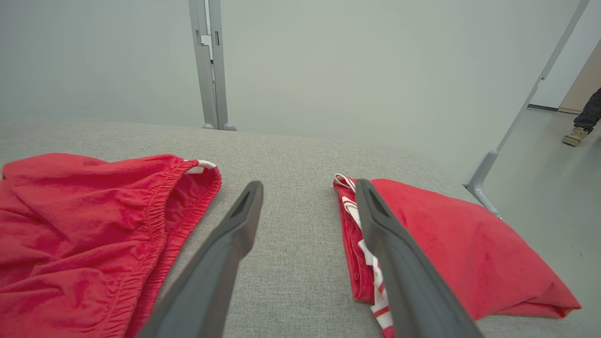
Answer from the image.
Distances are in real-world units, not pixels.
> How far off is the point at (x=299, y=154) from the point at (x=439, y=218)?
0.213 m.
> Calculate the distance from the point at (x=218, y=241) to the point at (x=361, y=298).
0.153 m.
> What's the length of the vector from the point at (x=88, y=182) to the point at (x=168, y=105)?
0.578 m.
